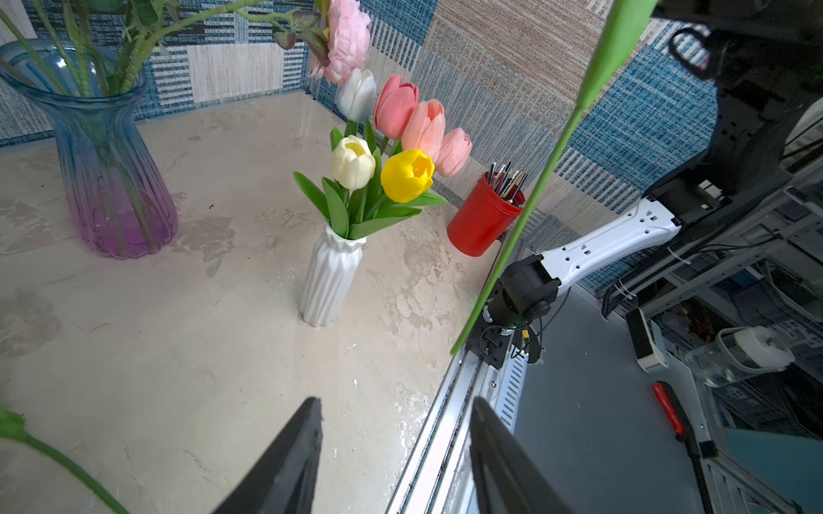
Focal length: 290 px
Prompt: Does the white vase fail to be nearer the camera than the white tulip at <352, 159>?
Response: yes

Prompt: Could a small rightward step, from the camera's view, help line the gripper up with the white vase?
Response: no

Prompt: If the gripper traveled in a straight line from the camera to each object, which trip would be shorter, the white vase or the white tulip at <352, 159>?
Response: the white tulip

